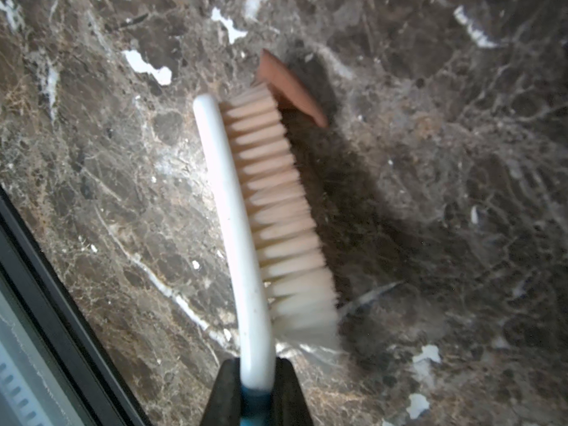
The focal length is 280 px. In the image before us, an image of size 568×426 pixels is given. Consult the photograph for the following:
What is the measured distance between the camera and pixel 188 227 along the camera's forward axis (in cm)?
14.2

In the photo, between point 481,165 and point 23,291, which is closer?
point 481,165

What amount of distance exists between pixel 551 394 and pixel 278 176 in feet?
0.439

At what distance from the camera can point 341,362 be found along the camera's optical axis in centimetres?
13.9

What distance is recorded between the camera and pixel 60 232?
0.540ft

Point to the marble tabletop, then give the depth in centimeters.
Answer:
(482,170), 11.0 centimeters

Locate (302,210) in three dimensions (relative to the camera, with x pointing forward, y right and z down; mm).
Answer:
(90, 5, -1)

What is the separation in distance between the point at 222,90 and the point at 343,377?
14.0 cm

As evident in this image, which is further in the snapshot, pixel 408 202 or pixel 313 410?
pixel 313 410

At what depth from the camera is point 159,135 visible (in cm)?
13.5

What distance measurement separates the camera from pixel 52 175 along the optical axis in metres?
0.157

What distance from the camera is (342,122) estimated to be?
0.117 meters

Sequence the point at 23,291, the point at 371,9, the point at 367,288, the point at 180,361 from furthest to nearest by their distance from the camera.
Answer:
1. the point at 23,291
2. the point at 180,361
3. the point at 367,288
4. the point at 371,9

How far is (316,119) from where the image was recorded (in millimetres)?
115

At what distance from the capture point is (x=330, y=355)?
13.9 centimetres

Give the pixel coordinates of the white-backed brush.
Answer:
(238, 213)

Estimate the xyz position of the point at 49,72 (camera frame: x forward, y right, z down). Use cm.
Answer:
(14.2, -13.2, -7.4)

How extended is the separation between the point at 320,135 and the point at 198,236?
0.253 feet

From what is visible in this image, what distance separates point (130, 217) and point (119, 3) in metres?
0.100
